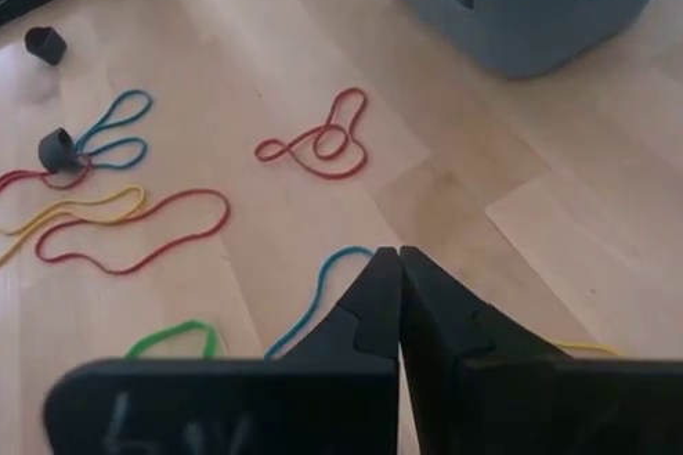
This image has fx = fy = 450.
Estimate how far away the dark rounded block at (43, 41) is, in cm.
46.1
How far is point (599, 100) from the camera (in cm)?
26.5
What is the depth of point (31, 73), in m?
0.452
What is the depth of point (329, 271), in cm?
24.7
